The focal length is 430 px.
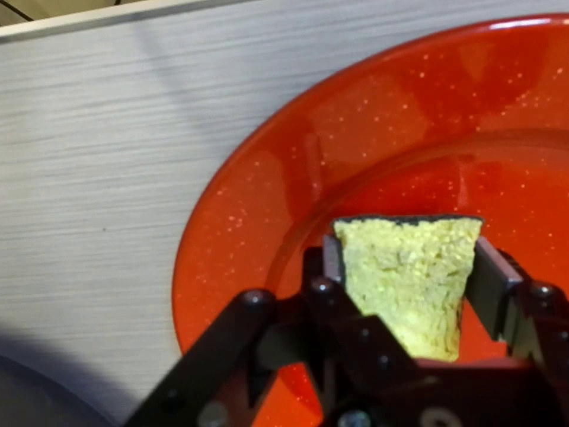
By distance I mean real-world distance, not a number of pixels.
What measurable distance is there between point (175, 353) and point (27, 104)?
0.457 feet

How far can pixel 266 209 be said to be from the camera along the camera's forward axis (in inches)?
6.52

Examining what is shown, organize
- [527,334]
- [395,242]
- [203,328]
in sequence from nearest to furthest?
[527,334] → [395,242] → [203,328]

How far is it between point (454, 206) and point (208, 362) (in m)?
0.110

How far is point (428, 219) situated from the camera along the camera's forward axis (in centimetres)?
15.0

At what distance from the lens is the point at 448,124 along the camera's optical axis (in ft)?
0.462

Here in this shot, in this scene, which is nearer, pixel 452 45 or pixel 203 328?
pixel 452 45

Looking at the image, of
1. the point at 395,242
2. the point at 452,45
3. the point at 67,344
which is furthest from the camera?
the point at 67,344

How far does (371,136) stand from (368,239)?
36 millimetres

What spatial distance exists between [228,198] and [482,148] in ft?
0.306

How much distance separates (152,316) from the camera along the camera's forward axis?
8.86 inches

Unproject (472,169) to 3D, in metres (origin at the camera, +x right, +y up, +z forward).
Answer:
(0.068, 0.016, 0.153)

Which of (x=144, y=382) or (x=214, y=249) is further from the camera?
(x=144, y=382)

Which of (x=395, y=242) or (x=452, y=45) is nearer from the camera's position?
(x=452, y=45)

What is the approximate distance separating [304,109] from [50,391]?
0.217 meters

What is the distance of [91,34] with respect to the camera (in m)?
0.153

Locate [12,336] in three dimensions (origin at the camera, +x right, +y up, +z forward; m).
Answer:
(-0.147, -0.067, 0.249)

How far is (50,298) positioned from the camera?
0.228 metres

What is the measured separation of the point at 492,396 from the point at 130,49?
0.490 feet

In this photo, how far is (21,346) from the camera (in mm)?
254

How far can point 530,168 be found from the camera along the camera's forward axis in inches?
5.89

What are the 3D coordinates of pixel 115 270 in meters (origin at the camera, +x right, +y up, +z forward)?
(-0.079, -0.027, 0.211)

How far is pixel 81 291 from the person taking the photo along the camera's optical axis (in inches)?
8.75
